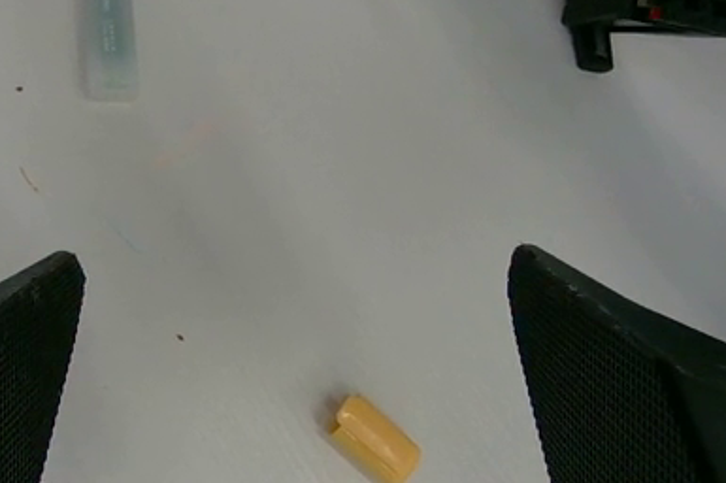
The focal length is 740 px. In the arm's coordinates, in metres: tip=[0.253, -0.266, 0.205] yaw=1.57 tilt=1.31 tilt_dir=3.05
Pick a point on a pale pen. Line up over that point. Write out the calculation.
Pale pen: at (108, 12)
Spot straight below the gripper: (150, 391)
Gap right in the picture ≈ -0.037 m
Gap up in the picture ≈ 0.178 m
Picture right, in the arm's axes = (cos(yaw), sin(yaw)) = (cos(1.57), sin(1.57)) = (0.001, 1.000)
Picture up, in the arm's axes = (-sin(yaw), cos(yaw)) = (-1.000, 0.001)
Move = gap right × picture right + gap up × picture up = -0.037 × (0.001, 1.000) + 0.178 × (-1.000, 0.001) = (-0.178, -0.037) m
Target = tip + move = (0.253, -0.266) + (-0.178, -0.037) = (0.075, -0.303) m
Distance to move = √((-0.178)² + (-0.037)²) = 0.182 m
Lined up before moving (within 0.02 m)? 0.182 ≥ 0.02, so no
